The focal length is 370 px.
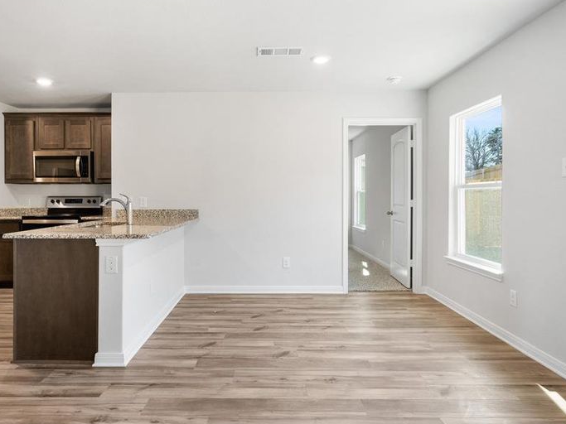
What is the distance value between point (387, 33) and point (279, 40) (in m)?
0.84

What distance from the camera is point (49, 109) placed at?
503cm

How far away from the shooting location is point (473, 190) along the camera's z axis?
12.3 feet

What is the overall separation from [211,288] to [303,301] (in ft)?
3.75

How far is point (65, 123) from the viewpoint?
15.5 feet

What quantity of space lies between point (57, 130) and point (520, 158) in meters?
5.19

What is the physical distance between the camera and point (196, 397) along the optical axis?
214cm

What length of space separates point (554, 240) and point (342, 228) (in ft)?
7.28

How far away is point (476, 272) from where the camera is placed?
3547mm

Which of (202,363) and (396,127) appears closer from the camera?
(202,363)

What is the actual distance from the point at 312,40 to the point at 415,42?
0.86m

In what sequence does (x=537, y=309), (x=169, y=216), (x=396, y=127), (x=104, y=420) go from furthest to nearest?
(x=396, y=127) > (x=169, y=216) > (x=537, y=309) > (x=104, y=420)

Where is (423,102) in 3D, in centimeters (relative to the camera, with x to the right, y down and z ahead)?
(169, -133, 455)

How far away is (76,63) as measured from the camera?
337cm

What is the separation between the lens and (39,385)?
223 cm

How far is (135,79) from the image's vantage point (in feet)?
12.8

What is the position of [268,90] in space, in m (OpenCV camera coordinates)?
(-0.18, -1.46, 4.40)

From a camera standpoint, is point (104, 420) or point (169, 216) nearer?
point (104, 420)

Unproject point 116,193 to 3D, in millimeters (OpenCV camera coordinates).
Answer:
(-2033, -229, 4369)

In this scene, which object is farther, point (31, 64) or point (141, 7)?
point (31, 64)

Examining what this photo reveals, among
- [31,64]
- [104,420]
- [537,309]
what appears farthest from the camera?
[31,64]

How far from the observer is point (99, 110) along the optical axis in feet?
16.3

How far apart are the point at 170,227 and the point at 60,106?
131 inches
